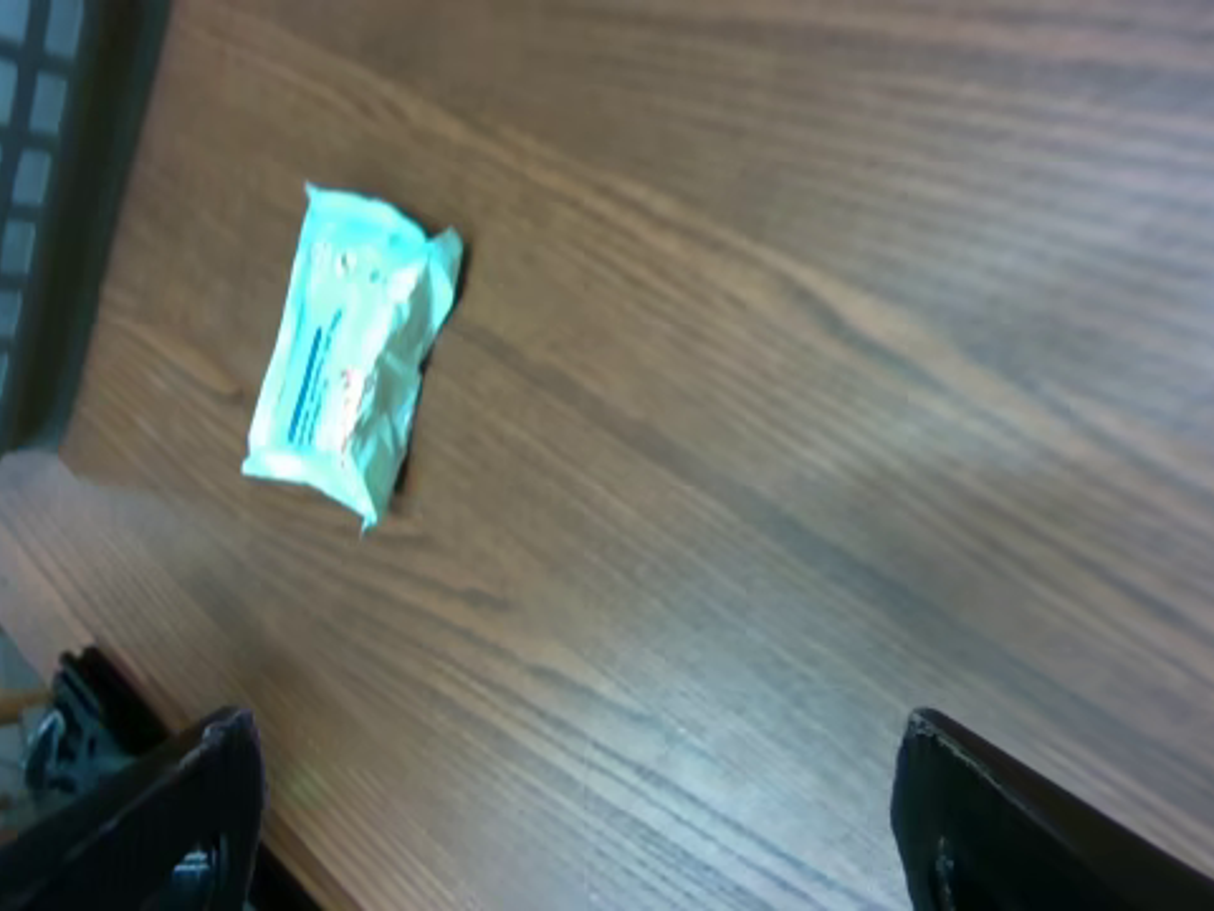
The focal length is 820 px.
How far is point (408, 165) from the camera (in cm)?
33.9
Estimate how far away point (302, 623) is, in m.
0.393
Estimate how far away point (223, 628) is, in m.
0.425
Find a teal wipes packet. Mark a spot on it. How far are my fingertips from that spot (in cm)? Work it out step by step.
Where the fingertips would meet: at (574, 753), depth ≈ 9.5 cm
Teal wipes packet: at (373, 269), depth ≈ 31.6 cm
Ahead = object depth − fingertip depth = 31.6 − 9.5 = 22.1 cm
Right of the fingertips ≈ -7.8 cm
Down from the fingertips ≈ -10.5 cm
Total distance = √(ahead² + right² + down²) = √(22.1² + (-7.8)² + (-10.5)²) = 25.7 cm
